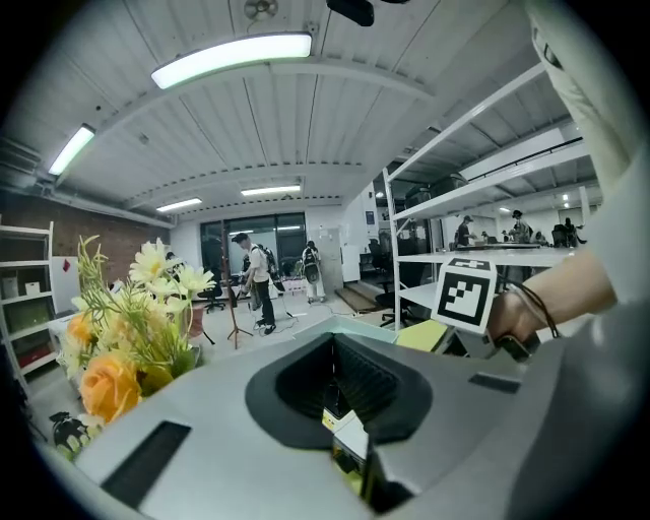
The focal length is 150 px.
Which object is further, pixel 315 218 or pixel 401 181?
pixel 315 218

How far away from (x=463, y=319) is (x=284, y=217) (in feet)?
16.212

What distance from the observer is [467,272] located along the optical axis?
13.4 cm

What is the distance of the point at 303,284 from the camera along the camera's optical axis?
14.583ft

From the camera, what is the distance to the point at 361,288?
3754 millimetres

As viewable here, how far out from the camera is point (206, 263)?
4.143 m

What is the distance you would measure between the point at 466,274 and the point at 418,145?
6770 millimetres

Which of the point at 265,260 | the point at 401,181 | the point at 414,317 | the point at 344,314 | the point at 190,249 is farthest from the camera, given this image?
the point at 190,249

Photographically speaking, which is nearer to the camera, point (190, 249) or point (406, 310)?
point (406, 310)

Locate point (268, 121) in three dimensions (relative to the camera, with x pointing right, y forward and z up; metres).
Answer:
(-0.761, 1.492, 1.766)

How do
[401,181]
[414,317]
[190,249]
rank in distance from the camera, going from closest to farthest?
[401,181]
[414,317]
[190,249]

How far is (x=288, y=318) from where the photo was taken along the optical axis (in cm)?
268.4

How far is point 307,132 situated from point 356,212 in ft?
10.178

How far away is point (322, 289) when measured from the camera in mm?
3495

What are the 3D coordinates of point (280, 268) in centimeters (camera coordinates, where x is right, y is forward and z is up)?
(-144.9, 455.7, -27.4)

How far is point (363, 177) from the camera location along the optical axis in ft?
10.394

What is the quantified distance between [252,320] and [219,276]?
235.9 centimetres

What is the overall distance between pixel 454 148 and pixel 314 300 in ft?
11.557

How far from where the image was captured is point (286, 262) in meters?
4.591

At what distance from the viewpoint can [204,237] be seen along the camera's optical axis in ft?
13.567

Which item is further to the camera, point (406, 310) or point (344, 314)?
point (344, 314)

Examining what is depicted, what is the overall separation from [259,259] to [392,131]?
283.3 centimetres

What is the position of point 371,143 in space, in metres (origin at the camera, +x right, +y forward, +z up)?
(0.718, 2.177, 1.953)
